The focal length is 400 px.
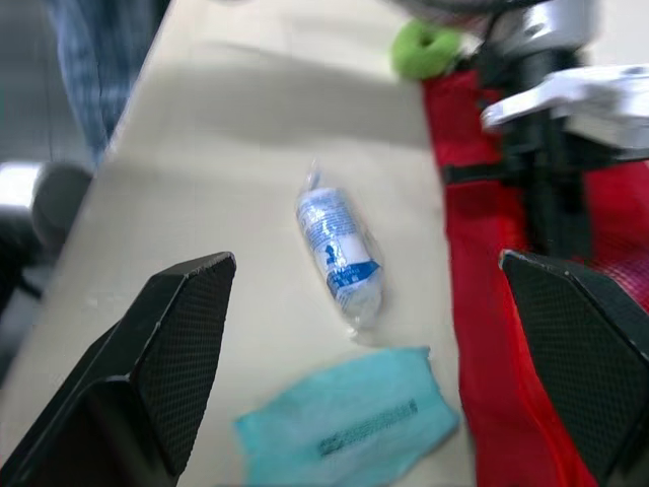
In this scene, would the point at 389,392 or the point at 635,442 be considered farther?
the point at 389,392

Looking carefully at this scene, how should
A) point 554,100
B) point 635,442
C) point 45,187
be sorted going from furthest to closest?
point 45,187, point 554,100, point 635,442

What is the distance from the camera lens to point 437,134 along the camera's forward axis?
1.060 feet

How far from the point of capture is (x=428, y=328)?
0.839ft

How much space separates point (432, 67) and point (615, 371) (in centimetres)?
32.6

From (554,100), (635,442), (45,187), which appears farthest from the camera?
(45,187)

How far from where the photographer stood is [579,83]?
0.613 feet

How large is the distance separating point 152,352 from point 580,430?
0.08 m

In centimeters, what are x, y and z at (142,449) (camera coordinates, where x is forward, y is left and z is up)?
(6.1, 2.9, -3.2)

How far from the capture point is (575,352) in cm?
7.0

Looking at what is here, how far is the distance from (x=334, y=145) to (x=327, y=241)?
11.5cm

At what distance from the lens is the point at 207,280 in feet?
0.27

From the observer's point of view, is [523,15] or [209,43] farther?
[209,43]

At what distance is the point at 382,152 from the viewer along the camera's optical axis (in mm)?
330

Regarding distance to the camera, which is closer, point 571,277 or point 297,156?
point 571,277

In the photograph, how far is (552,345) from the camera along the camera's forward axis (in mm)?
78

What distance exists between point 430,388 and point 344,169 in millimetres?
171

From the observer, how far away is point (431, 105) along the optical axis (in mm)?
339

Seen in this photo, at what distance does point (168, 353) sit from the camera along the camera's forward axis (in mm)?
64

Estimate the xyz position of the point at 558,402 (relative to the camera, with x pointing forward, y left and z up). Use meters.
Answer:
(0.079, -0.047, -0.032)

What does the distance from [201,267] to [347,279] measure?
0.15 meters

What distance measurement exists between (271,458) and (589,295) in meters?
0.17

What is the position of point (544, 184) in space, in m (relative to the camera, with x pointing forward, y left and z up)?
(0.218, -0.121, 0.034)
